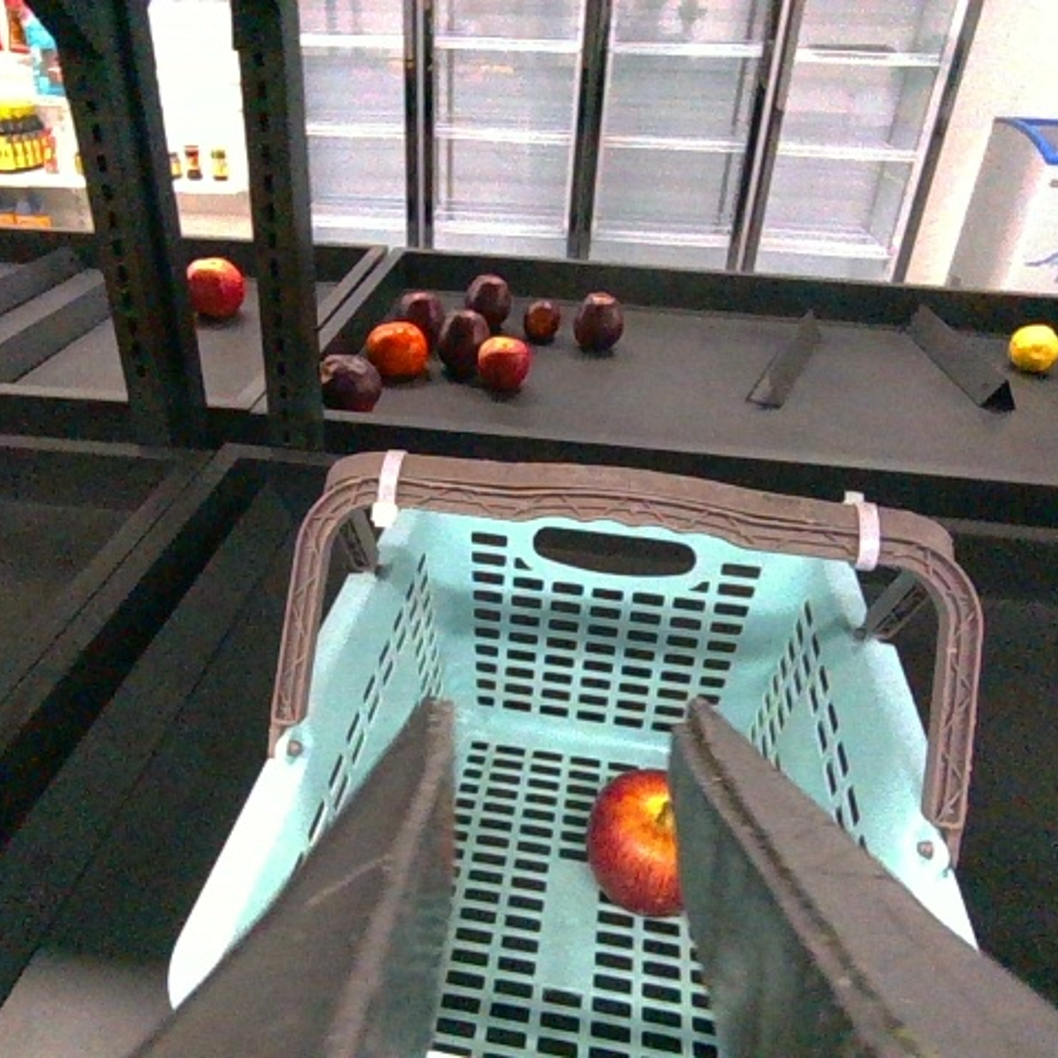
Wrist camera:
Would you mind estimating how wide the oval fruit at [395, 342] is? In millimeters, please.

approximately 84 millimeters

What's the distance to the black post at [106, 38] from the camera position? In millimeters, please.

approximately 718 millimeters

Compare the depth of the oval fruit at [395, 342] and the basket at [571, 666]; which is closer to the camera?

the basket

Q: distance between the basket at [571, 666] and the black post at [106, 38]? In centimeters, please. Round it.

approximately 63 centimeters

